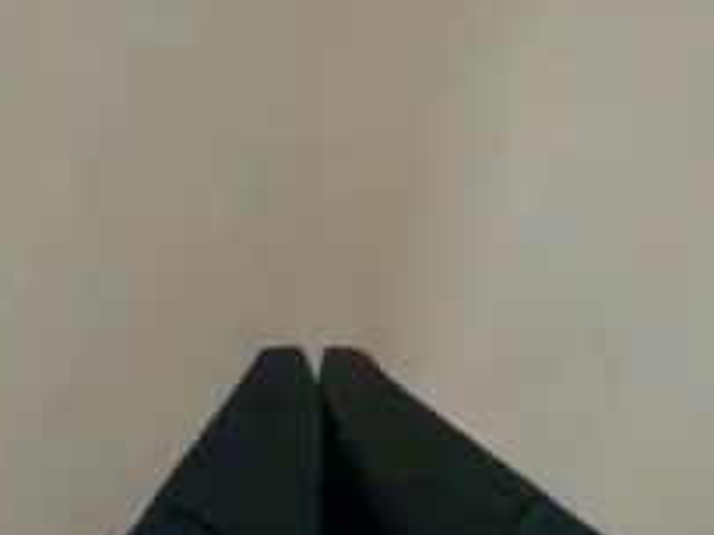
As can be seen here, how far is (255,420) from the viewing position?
8.7 cm

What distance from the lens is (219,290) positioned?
208 millimetres

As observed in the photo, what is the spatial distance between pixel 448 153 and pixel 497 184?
1.1 centimetres

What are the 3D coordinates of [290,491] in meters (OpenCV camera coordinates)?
(-0.005, 0.015, 0.076)

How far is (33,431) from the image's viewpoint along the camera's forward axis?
20.6cm

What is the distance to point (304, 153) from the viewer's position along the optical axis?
0.681ft

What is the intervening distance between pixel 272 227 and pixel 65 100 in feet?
0.15

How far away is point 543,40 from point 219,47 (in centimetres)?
5.8

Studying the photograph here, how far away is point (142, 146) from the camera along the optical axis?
0.21 m

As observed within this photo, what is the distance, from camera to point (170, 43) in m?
0.20

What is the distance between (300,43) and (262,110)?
0.01 m

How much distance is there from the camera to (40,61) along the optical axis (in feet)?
0.67

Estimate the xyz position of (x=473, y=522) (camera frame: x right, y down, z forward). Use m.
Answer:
(0.007, 0.016, 0.073)

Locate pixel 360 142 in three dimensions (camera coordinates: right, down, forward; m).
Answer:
(0.000, -0.023, 0.208)

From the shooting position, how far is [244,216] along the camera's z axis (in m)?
0.21

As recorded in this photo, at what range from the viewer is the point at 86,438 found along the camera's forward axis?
20.7 cm

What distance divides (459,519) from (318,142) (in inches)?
5.51

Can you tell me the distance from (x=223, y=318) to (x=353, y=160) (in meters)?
0.04
